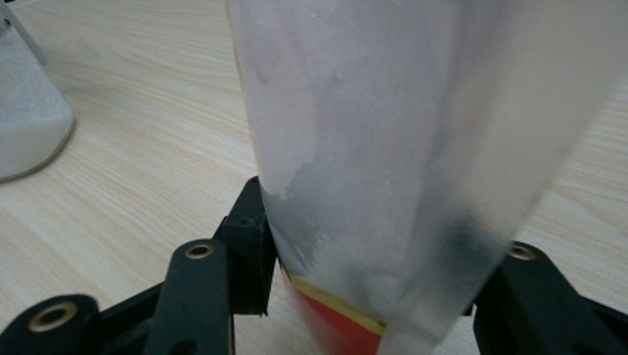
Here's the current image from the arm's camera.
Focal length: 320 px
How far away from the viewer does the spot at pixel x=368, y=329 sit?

The depth is 72 millimeters.

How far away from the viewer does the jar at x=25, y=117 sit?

The depth is 178 millimeters.

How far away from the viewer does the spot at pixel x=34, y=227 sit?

The depth is 160 millimeters.

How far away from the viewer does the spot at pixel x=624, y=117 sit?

The depth is 190 millimeters.

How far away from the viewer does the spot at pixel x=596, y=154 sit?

The depth is 170 millimeters.

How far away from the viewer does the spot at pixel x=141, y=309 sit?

The depth is 65 millimeters.

